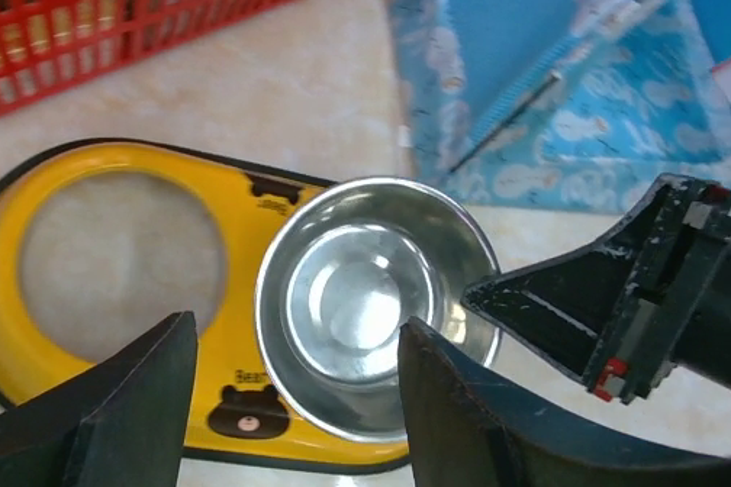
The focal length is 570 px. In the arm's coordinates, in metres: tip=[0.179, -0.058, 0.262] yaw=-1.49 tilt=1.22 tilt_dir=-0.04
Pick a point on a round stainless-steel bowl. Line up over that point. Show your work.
Round stainless-steel bowl: pixel (380, 251)
Spot straight below the gripper: (182, 403)
Gap right in the picture ≈ 0.096 m
Gap up in the picture ≈ 0.081 m
Picture right, in the arm's axes = (cos(yaw), sin(yaw)) = (cos(-1.49), sin(-1.49)) = (0.081, -0.997)
Picture up, in the arm's axes = (-sin(yaw), cos(yaw)) = (0.997, 0.081)
Move = gap right * picture right + gap up * picture up = 0.096 * (0.081, -0.997) + 0.081 * (0.997, 0.081) = (0.089, -0.089) m
New position = tip + move = (0.179, -0.058) + (0.089, -0.089) = (0.268, -0.147) m
Distance to move = sqrt(0.089^2 + (-0.089)^2) = 0.126 m
Lined up already (within 0.02 m)? 0.126 >= 0.02, so no
